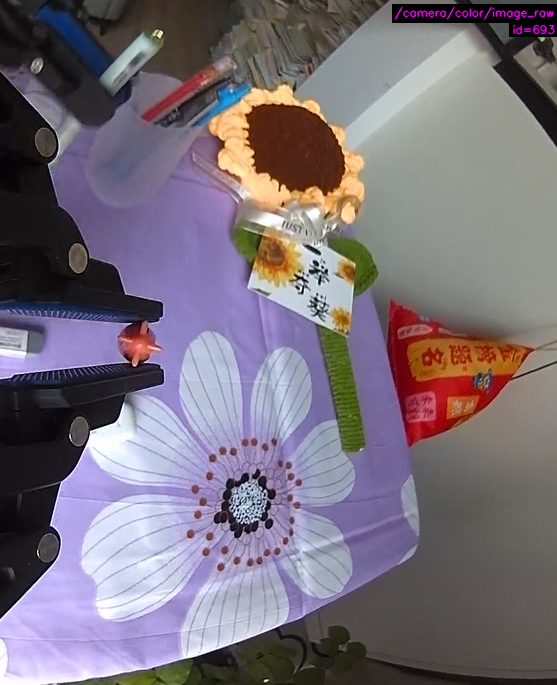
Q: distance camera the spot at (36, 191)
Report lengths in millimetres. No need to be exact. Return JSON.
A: {"estimate_mm": 67}
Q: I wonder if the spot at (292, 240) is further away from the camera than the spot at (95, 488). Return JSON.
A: {"estimate": true}
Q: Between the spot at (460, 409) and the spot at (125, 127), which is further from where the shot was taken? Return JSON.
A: {"estimate": "spot at (460, 409)"}
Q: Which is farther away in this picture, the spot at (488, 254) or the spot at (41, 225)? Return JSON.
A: {"estimate": "spot at (488, 254)"}
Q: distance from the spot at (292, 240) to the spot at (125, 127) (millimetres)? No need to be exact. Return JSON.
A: {"estimate_mm": 180}
